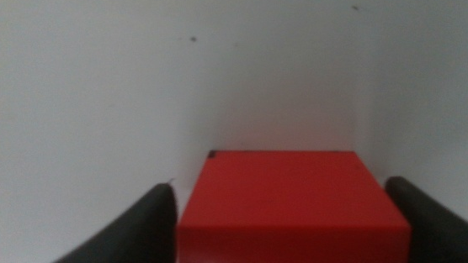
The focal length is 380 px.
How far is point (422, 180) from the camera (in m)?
0.142
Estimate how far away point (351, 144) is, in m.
0.139
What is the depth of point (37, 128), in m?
0.136
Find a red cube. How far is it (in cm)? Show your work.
Position in the image: (286, 207)
Edge pixels: (186, 207), (395, 207)
Apparent span = 395 - 186 = 209 px
Physical span ≈ 5.5 cm
Distance = focal length × physical span / apparent span = 380 × 5.5 / 209 = 10.0 cm
